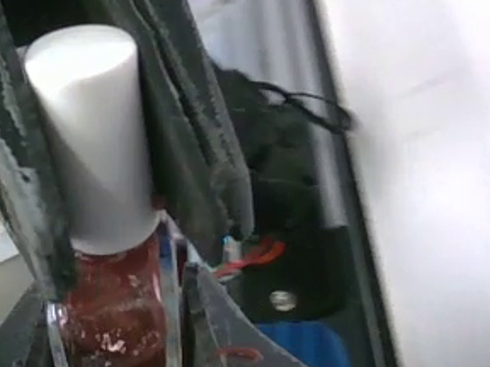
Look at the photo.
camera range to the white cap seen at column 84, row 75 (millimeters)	93
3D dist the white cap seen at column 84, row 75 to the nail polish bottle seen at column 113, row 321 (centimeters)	4
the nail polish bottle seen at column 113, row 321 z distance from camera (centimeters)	11
